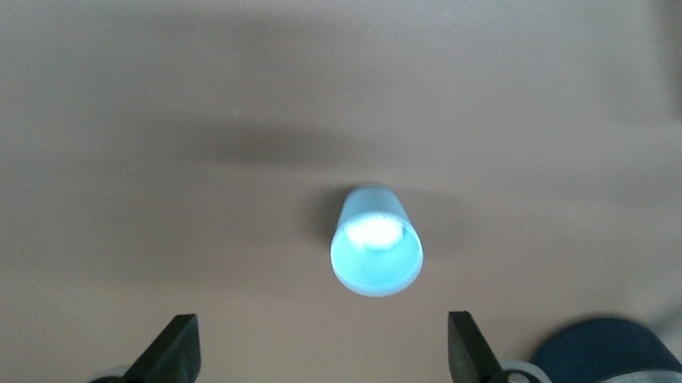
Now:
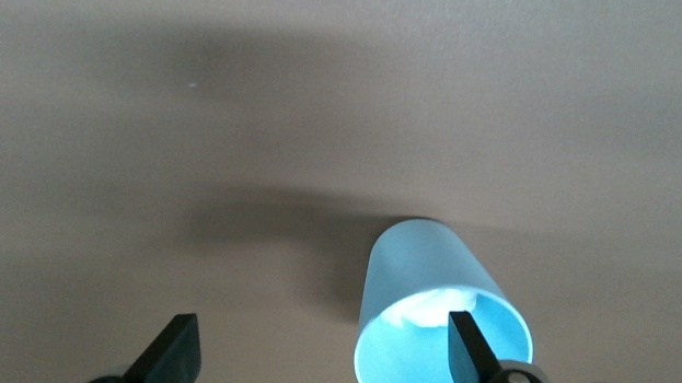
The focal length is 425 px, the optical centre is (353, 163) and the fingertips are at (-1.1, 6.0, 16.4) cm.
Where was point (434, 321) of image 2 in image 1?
[379, 242]
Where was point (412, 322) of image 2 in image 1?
[368, 247]
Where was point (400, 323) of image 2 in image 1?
[361, 248]
